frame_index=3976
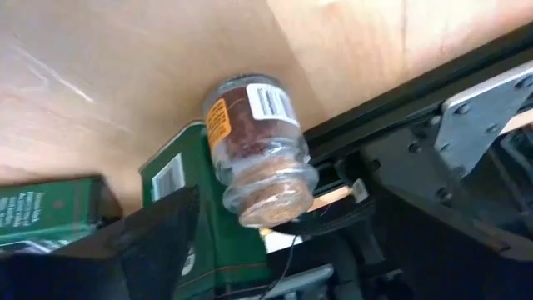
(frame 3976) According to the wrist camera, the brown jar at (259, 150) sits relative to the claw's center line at two centimetres up.
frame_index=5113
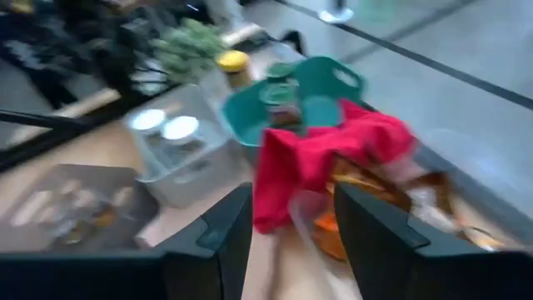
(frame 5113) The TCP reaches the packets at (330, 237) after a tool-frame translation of six centimetres right, fourteen centimetres down and fifteen centimetres forward.
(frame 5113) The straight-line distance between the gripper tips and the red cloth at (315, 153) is nineteen centimetres.
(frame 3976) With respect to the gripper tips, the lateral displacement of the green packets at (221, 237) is three centimetres left.
